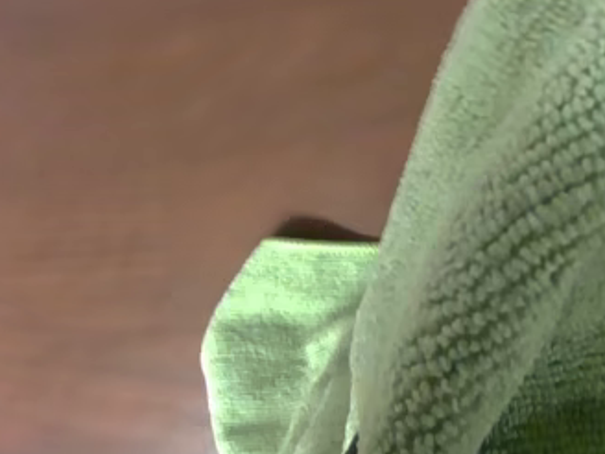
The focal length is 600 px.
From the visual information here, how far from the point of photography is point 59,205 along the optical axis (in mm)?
309

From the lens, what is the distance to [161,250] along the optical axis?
289mm

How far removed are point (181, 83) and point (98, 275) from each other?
0.099m

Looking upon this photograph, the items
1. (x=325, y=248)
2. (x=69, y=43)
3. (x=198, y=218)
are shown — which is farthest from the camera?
(x=69, y=43)

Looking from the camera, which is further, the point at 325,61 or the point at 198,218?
the point at 198,218

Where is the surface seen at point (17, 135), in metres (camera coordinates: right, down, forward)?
(-0.136, -0.044, 0.318)

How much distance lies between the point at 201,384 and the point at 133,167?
10.5 cm

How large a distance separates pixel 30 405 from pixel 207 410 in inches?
3.90

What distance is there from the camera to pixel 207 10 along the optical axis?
27.7 cm

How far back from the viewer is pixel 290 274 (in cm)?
25.9

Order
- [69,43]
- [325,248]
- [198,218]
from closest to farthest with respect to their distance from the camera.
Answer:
1. [325,248]
2. [198,218]
3. [69,43]

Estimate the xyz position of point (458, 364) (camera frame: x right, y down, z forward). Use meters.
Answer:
(0.018, 0.016, 0.067)

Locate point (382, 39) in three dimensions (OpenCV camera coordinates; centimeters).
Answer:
(3.4, -7.7, 24.7)

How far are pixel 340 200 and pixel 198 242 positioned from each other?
70mm

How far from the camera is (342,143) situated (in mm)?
255

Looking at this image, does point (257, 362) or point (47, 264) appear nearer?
point (257, 362)

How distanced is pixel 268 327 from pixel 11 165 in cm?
15.6

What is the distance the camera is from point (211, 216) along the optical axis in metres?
0.279

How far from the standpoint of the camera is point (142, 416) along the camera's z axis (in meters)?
0.296

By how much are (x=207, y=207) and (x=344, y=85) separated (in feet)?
0.269

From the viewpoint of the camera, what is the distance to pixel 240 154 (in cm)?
27.3

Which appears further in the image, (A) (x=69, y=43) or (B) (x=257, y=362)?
(A) (x=69, y=43)

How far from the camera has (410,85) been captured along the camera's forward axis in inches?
9.57
